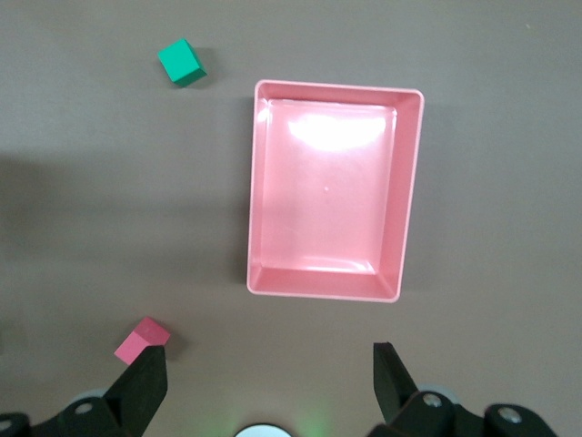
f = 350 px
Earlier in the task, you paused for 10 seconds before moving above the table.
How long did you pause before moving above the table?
10 seconds
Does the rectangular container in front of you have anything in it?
No, it's empty
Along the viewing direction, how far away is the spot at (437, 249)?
63.7cm
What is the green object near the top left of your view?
A small block
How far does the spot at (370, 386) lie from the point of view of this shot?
69.5cm
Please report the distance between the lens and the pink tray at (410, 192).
52.4cm
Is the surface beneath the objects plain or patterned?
Plain grey
